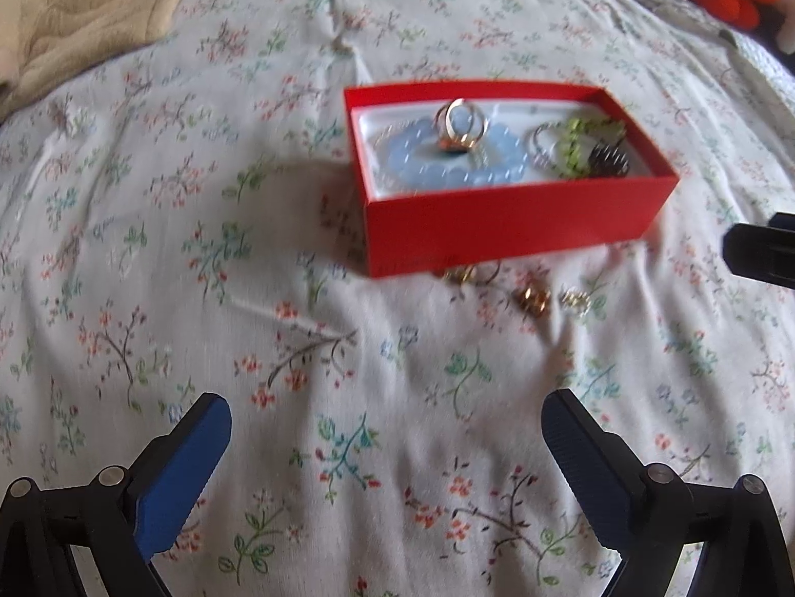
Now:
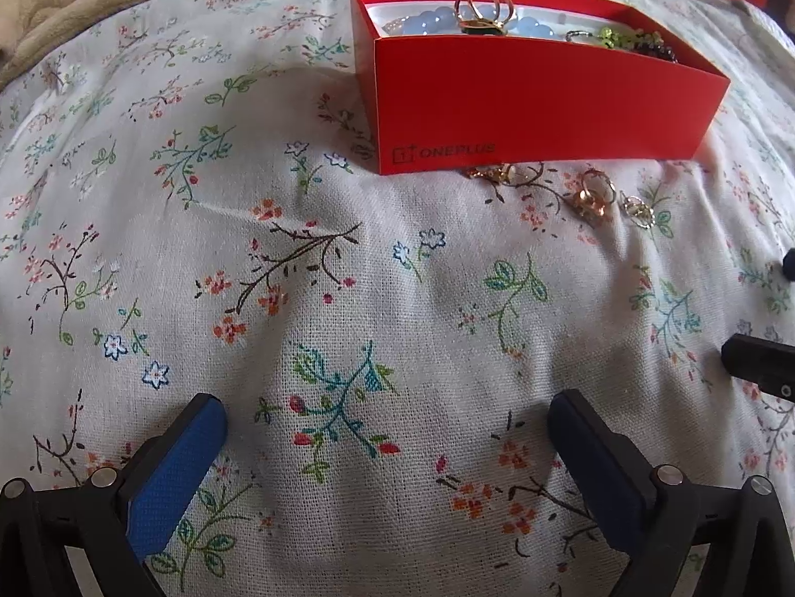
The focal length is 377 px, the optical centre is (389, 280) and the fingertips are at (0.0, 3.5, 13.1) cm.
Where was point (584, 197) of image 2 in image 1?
[528, 295]
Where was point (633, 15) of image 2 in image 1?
[603, 98]
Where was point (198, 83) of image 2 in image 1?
[212, 168]
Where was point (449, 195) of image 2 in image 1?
[422, 298]
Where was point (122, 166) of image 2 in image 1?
[156, 253]
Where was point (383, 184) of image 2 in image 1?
[373, 290]
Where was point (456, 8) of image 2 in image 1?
[437, 121]
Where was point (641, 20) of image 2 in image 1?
[609, 105]
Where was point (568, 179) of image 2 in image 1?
[519, 277]
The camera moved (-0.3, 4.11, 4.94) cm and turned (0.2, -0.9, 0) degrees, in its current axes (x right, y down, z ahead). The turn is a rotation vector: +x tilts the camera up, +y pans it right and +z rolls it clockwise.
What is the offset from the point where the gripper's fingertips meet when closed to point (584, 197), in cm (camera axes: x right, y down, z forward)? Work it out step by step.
Same point in image 1: (528, 295)
Lens distortion: too large to triangulate
Estimated depth: about 13.6 cm
Right of the camera: about 7.9 cm
Down from the camera: about -3.4 cm
Offset = (right, down, depth) - fingertips = (7.9, -3.4, 13.6) - (0.0, 3.5, 13.1) = (7.9, -6.9, 0.5) cm
Between the fingers? no
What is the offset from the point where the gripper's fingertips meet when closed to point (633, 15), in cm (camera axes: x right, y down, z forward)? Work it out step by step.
Same point in image 1: (603, 98)
Lens distortion: too large to triangulate
Estimated depth: about 15.4 cm
Right of the camera: about 15.4 cm
Down from the camera: about -16.6 cm
Offset = (right, down, depth) - fingertips = (15.4, -16.6, 15.4) - (0.0, 3.5, 13.1) = (15.4, -20.1, 2.3) cm
Between the fingers? no
